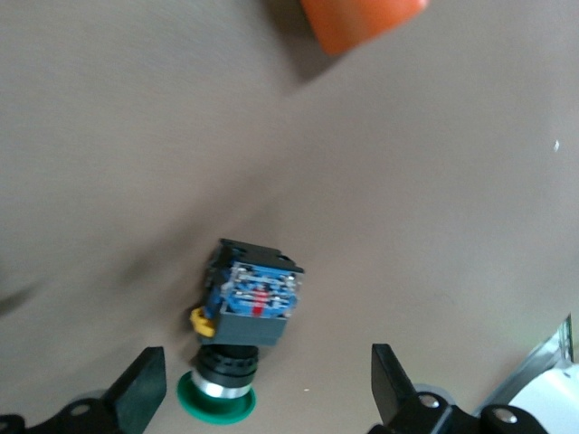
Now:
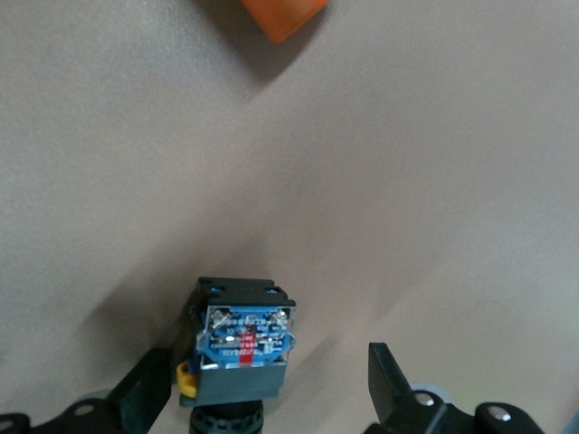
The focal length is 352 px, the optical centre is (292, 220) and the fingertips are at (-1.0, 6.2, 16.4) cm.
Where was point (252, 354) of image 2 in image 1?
[262, 307]
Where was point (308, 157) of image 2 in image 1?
[327, 151]
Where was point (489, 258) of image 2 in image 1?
[451, 259]
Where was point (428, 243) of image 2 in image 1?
[406, 238]
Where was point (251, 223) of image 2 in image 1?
[270, 199]
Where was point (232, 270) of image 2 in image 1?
[248, 236]
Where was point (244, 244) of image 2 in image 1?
[261, 215]
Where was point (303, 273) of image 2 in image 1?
[305, 248]
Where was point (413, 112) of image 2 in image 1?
[416, 126]
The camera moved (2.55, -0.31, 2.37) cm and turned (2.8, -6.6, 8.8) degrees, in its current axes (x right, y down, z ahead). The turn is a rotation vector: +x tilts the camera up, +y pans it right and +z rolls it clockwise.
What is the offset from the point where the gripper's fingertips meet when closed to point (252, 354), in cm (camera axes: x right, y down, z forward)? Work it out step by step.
In image 1: (262, 307)
Lens distortion: small
With the camera's turn undone = (262, 307) rotated by (-2.8, 6.6, -8.8) degrees = (318, 326)
Shift in x = 318 - 252 = 66 px
Pixels from centre = 318 - 292 = 26 px
Depth = (focal length * move right - pixels from centre * move ahead) / shift = (352 * 2.55 - 26 * 2.37) / 66 = (897.6 - 61.62) / 66 = 835.98 / 66 = 12.7 cm
Right of the camera = (x - centre x) * depth / focal length = (252 - 292) * 12.7 / 352 = -1.4 cm
Down from the camera = (y - centre y) * depth / focal length = (354 - 220) * 12.7 / 352 = 4.8 cm
Offset = (right, down, depth) - fingertips = (-1.4, 4.8, 12.7) - (-1.0, 6.2, 16.4) = (-0.4, -1.4, -3.7) cm
If I closed now, would that point be between the fingertips? maybe
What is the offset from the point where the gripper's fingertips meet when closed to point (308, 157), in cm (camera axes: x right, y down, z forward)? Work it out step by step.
In image 1: (327, 151)
Lens distortion: small
With the camera's turn undone = (327, 151) rotated by (-2.8, 6.6, -8.8) degrees = (358, 160)
Shift in x = 358 - 308 = 50 px
Pixels from centre = 358 - 292 = 66 px
Depth = (focal length * move right - pixels from centre * move ahead) / shift = (352 * 2.55 - 66 * 2.37) / 50 = (897.6 - 156.42) / 50 = 741.18 / 50 = 14.8 cm
Right of the camera = (x - centre x) * depth / focal length = (308 - 292) * 14.8 / 352 = 0.7 cm
Down from the camera = (y - centre y) * depth / focal length = (157 - 220) * 14.8 / 352 = -2.6 cm
Offset = (right, down, depth) - fingertips = (0.7, -2.6, 14.8) - (-1.0, 6.2, 16.4) = (1.7, -8.8, -1.6) cm
If I closed now, would that point be between the fingertips? no
